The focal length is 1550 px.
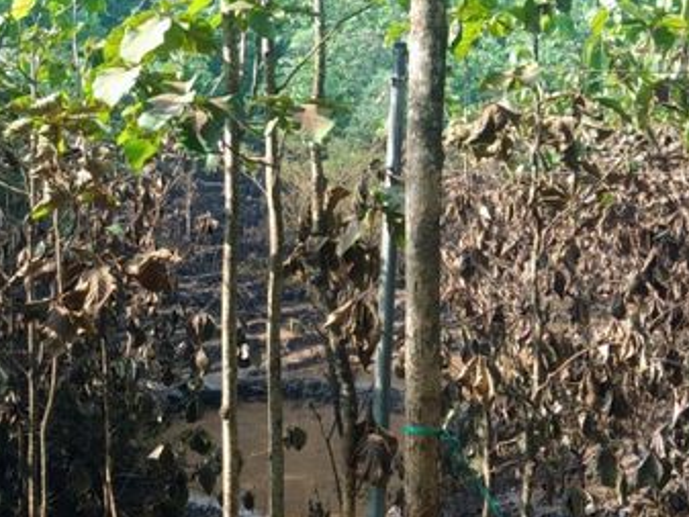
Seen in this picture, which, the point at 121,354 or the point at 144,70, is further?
the point at 121,354

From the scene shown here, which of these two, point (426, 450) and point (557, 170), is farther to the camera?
point (557, 170)

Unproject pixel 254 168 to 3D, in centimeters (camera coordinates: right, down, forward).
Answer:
(-35, -35, 595)

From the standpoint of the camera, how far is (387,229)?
5383 millimetres

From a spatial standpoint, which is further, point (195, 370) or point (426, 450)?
point (195, 370)

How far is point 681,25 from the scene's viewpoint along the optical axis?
6956 millimetres

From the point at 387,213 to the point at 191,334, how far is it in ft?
9.61

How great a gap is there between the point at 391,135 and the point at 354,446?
115 centimetres

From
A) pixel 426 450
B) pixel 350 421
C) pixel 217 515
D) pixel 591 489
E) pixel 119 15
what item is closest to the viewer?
pixel 426 450

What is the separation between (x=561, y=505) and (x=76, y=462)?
4.84 metres

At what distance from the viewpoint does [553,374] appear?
7269 millimetres

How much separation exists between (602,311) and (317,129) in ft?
17.6

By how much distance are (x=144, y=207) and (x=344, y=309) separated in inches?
118

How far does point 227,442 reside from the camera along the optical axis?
548 cm

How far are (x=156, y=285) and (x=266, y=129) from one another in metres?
0.80

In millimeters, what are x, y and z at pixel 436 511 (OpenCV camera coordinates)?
(246, 677, 4117)

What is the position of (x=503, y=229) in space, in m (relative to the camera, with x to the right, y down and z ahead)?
(0.93, -0.17, 8.99)

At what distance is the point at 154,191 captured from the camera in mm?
8075

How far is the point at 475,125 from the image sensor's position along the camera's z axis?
18.6ft

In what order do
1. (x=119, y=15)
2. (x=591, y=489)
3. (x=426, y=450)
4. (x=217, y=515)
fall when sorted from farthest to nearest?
(x=119, y=15) > (x=217, y=515) > (x=591, y=489) > (x=426, y=450)

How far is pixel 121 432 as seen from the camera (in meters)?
8.75

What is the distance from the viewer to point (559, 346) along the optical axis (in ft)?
26.1

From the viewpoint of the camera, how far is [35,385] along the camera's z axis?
6.98 metres
